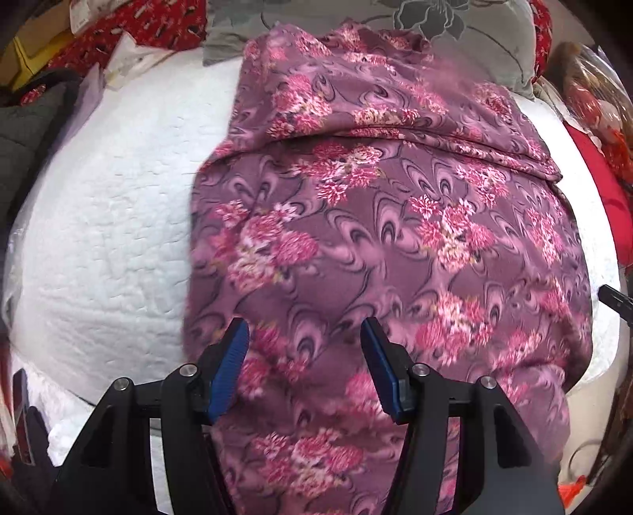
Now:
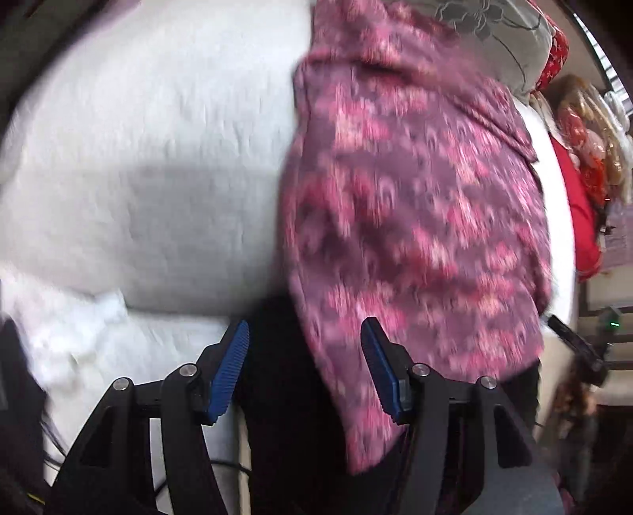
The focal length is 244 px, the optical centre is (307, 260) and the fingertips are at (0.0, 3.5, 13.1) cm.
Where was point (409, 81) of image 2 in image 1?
[353, 140]
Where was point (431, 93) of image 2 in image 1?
[388, 145]
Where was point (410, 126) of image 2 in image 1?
[353, 213]
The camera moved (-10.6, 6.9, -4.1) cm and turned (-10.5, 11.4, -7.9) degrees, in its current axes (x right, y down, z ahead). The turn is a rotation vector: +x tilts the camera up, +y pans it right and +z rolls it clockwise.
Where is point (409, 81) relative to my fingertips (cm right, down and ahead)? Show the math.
In image 1: (353, 140)
Lens distortion: too large to triangulate
Estimated depth ≈ 19.2 cm
Right of the camera ≈ 10.9 cm
Down from the camera ≈ -19.2 cm
From the fingertips = (right, down, depth) - fingertips = (10.9, -19.2, 19.2) - (0.0, 3.5, 13.1) = (10.9, -22.7, 6.1) cm
Between the fingers? no
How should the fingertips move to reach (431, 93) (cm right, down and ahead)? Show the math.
In image 1: (388, 145)
Lens distortion: too large to triangulate
Estimated depth ≈ 19.7 cm
Right of the camera ≈ 13.7 cm
Down from the camera ≈ -18.6 cm
From the fingertips = (right, down, depth) - fingertips = (13.7, -18.6, 19.7) - (0.0, 3.5, 13.1) = (13.7, -22.1, 6.6) cm
Between the fingers? no
